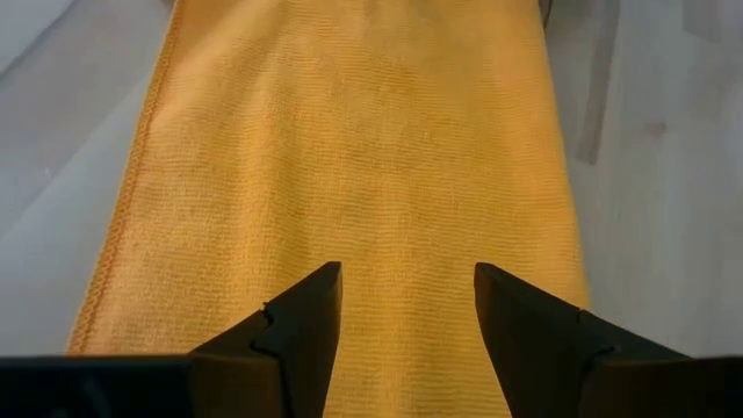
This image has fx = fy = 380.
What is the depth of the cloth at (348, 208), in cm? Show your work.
Physical span ~ 19.0 cm
Endpoints: (116, 208), (572, 208)
Apparent span = 572 - 116 = 456 px
Distance = focal length * physical span / apparent span = 380 * 19.0 / 456 = 15.8 cm
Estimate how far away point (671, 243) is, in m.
0.177
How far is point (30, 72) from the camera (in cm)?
16.5
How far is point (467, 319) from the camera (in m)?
0.144
